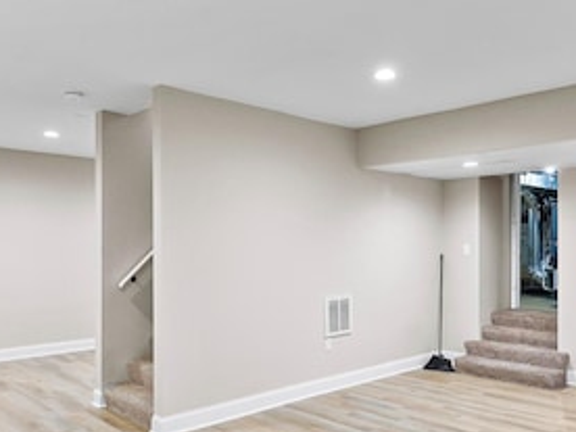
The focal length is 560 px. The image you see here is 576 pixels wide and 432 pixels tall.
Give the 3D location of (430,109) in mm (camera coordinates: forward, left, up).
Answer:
(5032, -1290, 931)

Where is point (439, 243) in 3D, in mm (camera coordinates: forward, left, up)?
(6804, -1878, -353)

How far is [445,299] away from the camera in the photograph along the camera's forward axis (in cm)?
670

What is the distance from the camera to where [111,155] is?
519 cm

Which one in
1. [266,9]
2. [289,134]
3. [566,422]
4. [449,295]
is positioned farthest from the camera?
[449,295]

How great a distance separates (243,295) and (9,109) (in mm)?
2641

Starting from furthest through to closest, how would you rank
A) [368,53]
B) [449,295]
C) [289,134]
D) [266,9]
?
[449,295] > [289,134] > [368,53] > [266,9]

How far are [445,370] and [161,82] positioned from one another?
4304 mm

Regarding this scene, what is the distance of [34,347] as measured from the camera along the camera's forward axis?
23.3ft

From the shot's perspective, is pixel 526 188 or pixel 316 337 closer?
pixel 316 337

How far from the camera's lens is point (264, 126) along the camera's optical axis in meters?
5.01

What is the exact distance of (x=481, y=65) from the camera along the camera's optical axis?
3779 mm

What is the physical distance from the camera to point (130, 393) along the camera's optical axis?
467 centimetres

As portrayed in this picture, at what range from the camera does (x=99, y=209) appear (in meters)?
5.14

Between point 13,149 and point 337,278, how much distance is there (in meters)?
4.39

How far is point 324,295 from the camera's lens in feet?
17.8

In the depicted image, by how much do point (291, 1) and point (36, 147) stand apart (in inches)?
203

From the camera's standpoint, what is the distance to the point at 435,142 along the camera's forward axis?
16.9ft

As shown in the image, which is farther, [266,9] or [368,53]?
[368,53]

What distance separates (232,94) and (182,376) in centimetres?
225

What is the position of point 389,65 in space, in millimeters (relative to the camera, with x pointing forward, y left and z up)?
(3822, -692, 993)

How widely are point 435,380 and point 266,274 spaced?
2290 millimetres

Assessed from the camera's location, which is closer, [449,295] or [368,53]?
[368,53]
